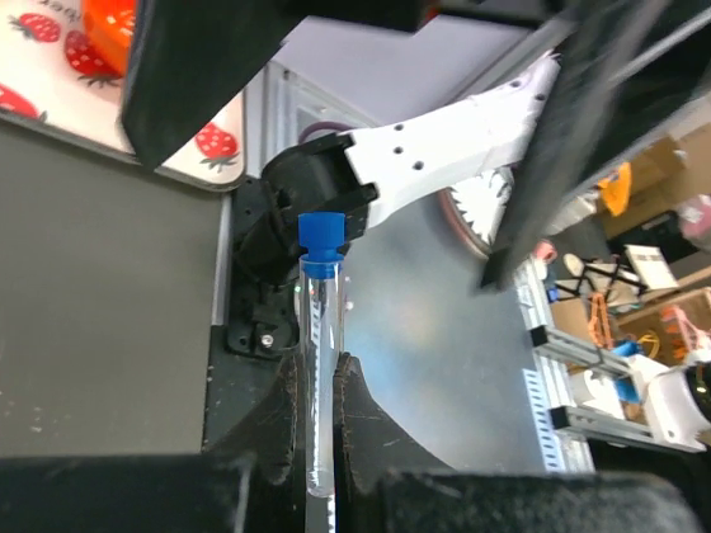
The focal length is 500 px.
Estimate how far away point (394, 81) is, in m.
0.692
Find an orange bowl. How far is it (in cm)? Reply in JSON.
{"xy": [108, 19], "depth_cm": 45.5}
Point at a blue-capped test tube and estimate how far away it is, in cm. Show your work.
Position in the image: (323, 227)
Edge pixels: (302, 354), (338, 354)
Size in the image = 338 - 302 = 36 px
Real size ≈ 1.0 cm
Depth = focal length * real size / size in the image = 500 * 1.0 / 36 = 13.9 cm
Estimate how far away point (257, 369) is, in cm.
43.6
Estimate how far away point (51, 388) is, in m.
0.332
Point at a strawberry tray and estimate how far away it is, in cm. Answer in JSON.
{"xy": [18, 60], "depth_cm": 41.6}
